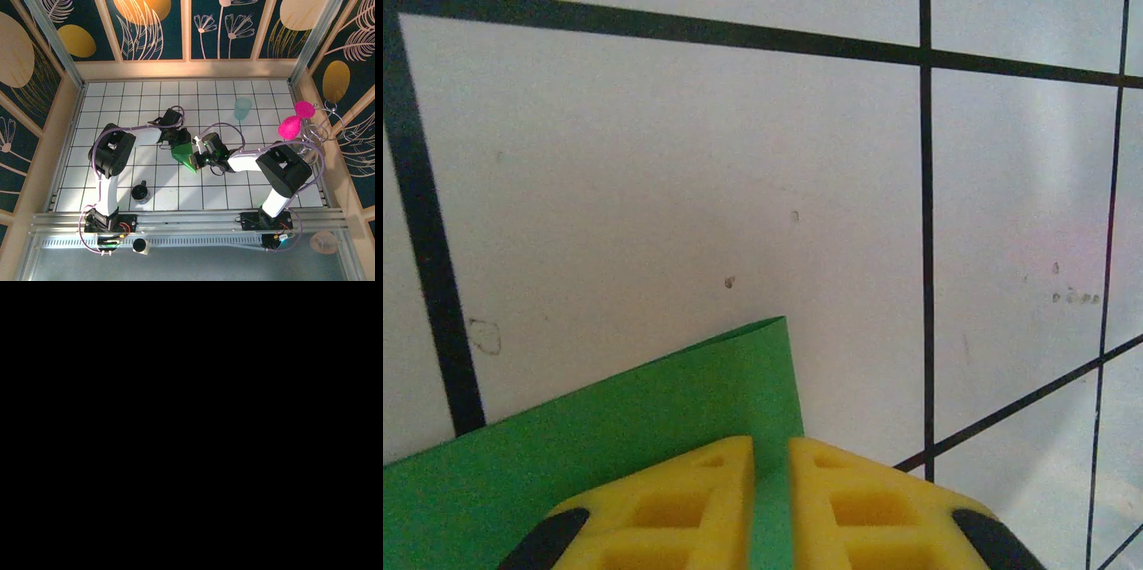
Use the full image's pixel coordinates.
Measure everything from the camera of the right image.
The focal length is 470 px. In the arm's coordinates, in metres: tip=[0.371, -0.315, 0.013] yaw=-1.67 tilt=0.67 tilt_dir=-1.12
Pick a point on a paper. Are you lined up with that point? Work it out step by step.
Paper: at (622, 441)
Where the gripper would land, going straight down: (766, 457)
Error right in the image ≈ -0.028 m
Error up in the image ≈ 0.010 m
Image right, in the arm's axes = (cos(yaw), sin(yaw)) = (cos(-1.67), sin(-1.67)) = (-0.099, -0.995)
Image up, in the arm's axes = (-sin(yaw), cos(yaw)) = (0.995, -0.099)
Move = error right * image right + error up * image up = -0.028 * (-0.099, -0.995) + 0.010 * (0.995, -0.099) = (0.013, 0.027) m
Goal = tip + move = (0.371, -0.315) + (0.013, 0.027) = (0.384, -0.288) m
Distance to move = sqrt(0.013^2 + 0.027^2) = 0.030 m
Lined up (within 0.02 m)? 0.030 >= 0.02, so no
